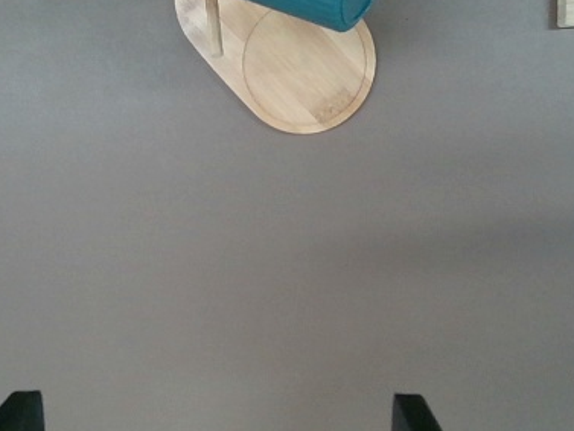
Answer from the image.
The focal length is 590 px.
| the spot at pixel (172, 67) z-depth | 58cm. |
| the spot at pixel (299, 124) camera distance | 58cm. |
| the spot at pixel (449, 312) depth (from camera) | 63cm. |
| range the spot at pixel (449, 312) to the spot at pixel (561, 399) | 16cm. |
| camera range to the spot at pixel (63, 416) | 64cm. |
